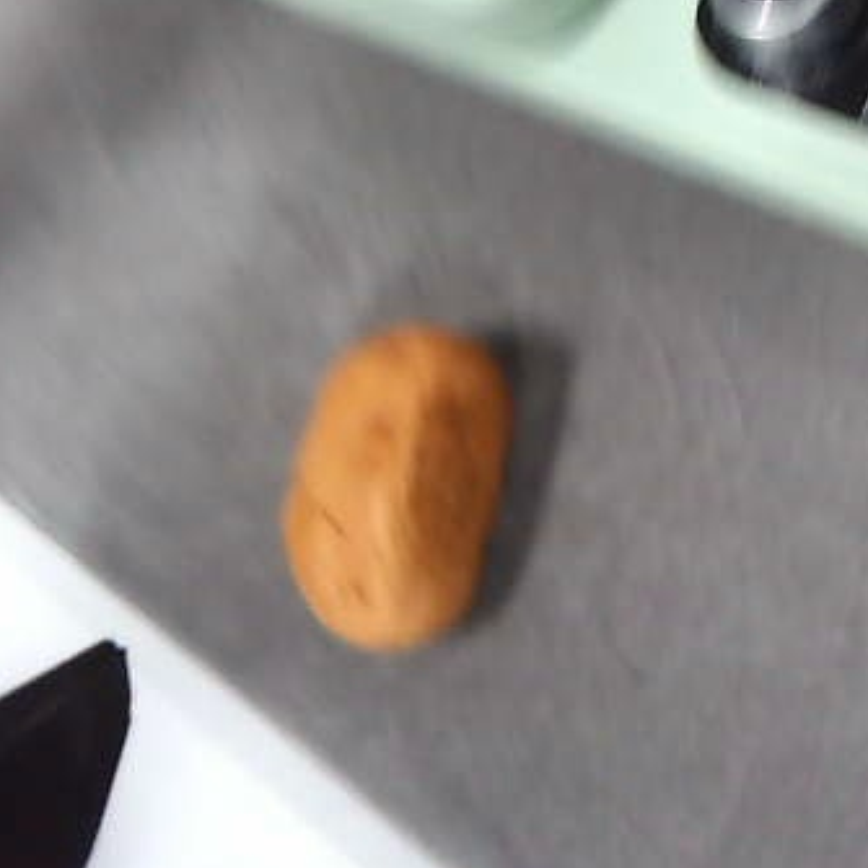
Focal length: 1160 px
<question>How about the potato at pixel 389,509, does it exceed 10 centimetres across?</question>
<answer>no</answer>
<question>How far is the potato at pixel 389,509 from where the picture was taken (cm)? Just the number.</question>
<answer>31.0</answer>
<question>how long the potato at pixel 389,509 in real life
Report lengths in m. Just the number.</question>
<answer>0.091</answer>
